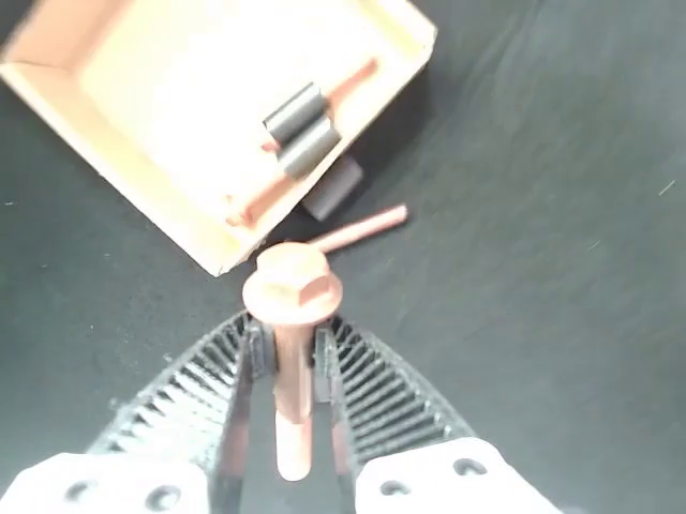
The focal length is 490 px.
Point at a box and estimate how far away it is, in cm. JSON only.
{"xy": [161, 90], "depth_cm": 27.0}
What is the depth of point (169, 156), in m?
0.27
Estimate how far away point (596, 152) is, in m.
0.26
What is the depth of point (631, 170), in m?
0.25
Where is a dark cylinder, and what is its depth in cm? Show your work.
Location: (308, 104)
Edges: (271, 136), (322, 93)
Apparent span = √((322 − 271)² + (136 − 93)²) = 67 px
True span ≈ 3.4 cm
Depth = focal length × true span ÷ apparent span = 490 × 3.4 ÷ 67 = 24.9 cm
